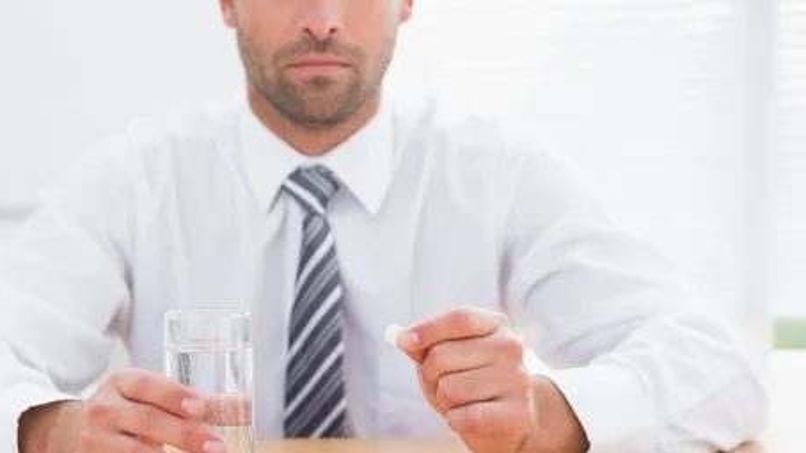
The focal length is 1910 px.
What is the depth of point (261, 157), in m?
1.82
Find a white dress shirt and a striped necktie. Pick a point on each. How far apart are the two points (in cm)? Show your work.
White dress shirt: at (395, 270), depth ≈ 180.7 cm
Striped necktie: at (316, 318), depth ≈ 170.3 cm
Difference across the image ≈ 9.0 cm
Depth difference = 180.7 - 170.3 = 10.4 cm
Total distance = √(difference across the image² + depth difference²) = √(9.0² + 10.4²) = 13.8 cm
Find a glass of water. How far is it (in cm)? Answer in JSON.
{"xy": [224, 400], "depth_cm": 125.1}
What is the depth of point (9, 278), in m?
1.70
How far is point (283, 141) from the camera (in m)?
1.83
